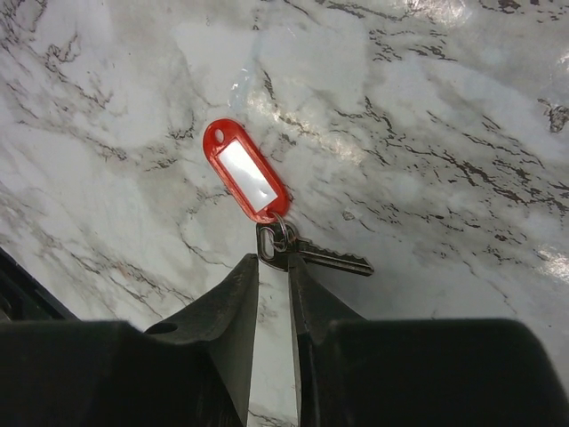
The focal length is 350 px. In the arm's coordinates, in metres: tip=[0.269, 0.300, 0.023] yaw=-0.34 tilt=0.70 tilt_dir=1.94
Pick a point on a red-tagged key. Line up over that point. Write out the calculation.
Red-tagged key: at (232, 153)
Going straight down, the gripper lands at: (280, 254)
Offset right in the image: about -0.021 m
Offset up in the image: about 0.045 m
Image right, in the arm's axes = (cos(yaw), sin(yaw)) = (cos(-0.34), sin(-0.34)) = (0.943, -0.333)
Image up, in the arm's axes = (-sin(yaw), cos(yaw)) = (0.333, 0.943)
Move = offset right * image right + offset up * image up = -0.021 * (0.943, -0.333) + 0.045 * (0.333, 0.943) = (-0.005, 0.049) m
New position = tip + move = (0.269, 0.300) + (-0.005, 0.049) = (0.264, 0.349) m
Distance to move = sqrt((-0.005)^2 + 0.049^2) = 0.049 m
Already lined up (within 0.02 m)? 0.049 >= 0.02, so no
